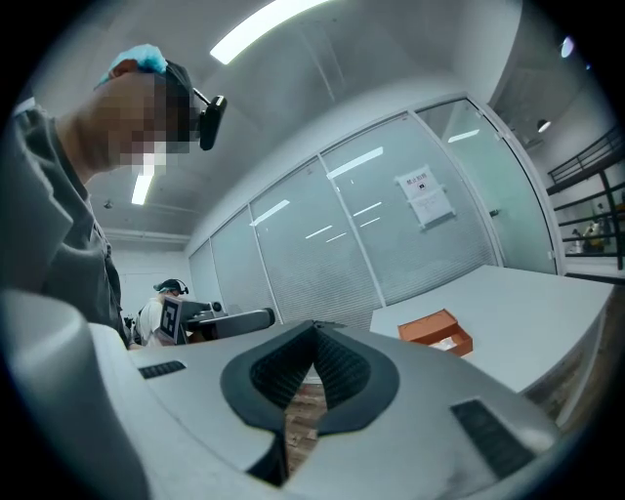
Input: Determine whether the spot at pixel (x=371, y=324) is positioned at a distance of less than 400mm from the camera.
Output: Nope.
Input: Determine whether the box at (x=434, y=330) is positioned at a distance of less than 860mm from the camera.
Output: Yep.
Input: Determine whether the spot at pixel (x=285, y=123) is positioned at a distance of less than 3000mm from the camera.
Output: Yep.
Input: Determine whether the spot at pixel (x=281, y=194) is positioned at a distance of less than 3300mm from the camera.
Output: Yep.
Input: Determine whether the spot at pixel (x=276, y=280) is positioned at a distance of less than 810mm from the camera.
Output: Nope.
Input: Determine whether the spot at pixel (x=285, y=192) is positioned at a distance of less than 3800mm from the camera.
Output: Yep.
